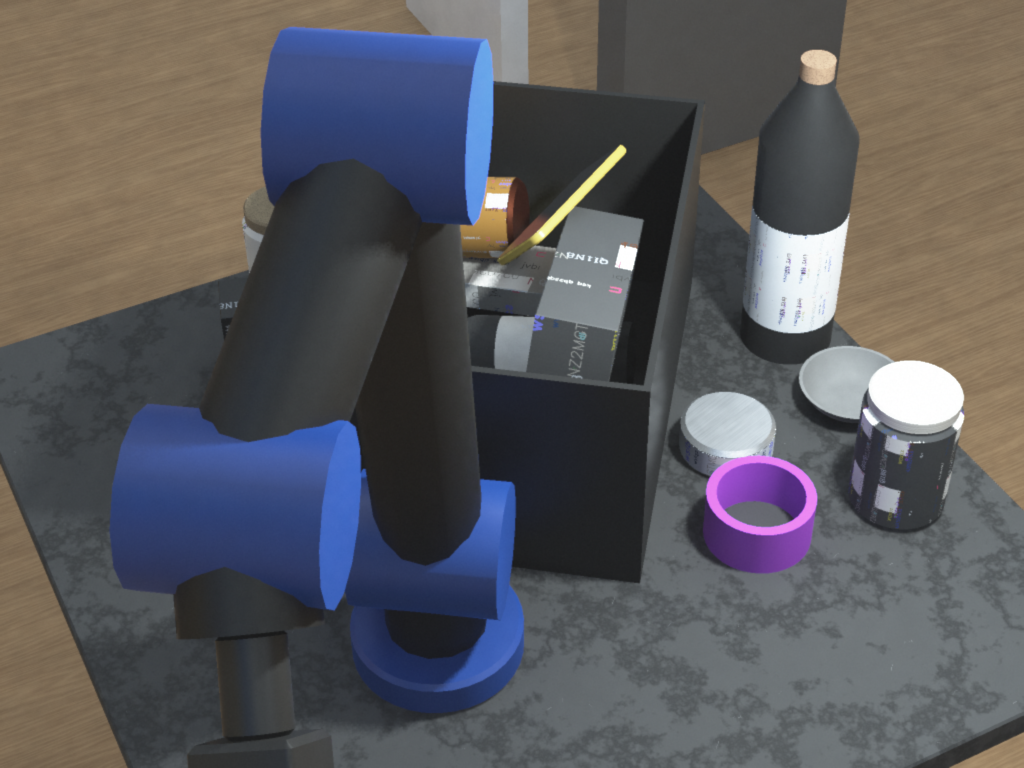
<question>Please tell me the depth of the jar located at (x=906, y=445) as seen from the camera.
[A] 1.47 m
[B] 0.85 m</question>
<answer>A</answer>
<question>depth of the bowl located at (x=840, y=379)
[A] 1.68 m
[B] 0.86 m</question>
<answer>A</answer>
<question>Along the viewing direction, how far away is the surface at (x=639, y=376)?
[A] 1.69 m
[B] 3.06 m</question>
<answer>A</answer>
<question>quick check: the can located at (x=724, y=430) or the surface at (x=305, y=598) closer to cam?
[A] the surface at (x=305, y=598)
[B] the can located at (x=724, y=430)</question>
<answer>A</answer>
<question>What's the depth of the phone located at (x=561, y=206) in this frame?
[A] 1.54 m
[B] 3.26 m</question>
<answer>A</answer>
